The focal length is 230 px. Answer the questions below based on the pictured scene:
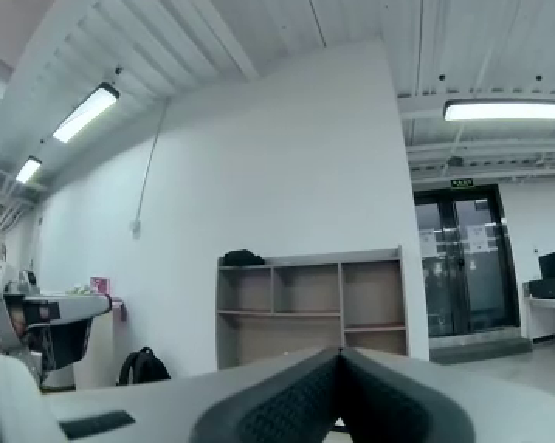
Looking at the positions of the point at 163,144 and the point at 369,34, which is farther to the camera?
the point at 163,144

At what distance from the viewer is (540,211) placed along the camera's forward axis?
2201 millimetres

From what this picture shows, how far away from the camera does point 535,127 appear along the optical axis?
1610mm

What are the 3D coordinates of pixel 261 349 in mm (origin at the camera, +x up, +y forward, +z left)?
(-644, 1122, 106)

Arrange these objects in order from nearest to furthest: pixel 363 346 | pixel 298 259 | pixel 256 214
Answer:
pixel 363 346 → pixel 298 259 → pixel 256 214

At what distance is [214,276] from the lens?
53.15 inches

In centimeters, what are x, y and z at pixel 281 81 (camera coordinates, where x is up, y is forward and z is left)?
(100.8, 157.6, 1.2)

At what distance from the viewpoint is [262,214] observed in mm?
1312

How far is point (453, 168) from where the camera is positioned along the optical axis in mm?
2849

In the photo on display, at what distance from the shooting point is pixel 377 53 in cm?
130.6

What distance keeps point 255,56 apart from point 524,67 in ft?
7.757

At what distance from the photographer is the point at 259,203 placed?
4.402 ft

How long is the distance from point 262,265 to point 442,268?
3.211 metres

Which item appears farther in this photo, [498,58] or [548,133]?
[548,133]

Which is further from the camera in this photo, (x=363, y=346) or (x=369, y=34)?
(x=369, y=34)

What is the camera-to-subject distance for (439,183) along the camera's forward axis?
10.073ft

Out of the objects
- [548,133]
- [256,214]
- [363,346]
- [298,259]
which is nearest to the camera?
[363,346]

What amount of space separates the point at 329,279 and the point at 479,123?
8.486 feet

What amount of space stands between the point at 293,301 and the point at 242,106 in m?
1.386

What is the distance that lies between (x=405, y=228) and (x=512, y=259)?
3.204 m

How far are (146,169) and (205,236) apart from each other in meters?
1.016

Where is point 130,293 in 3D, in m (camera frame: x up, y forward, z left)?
(-0.518, 1.677, 1.121)

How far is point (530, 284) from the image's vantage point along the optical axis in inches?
76.09
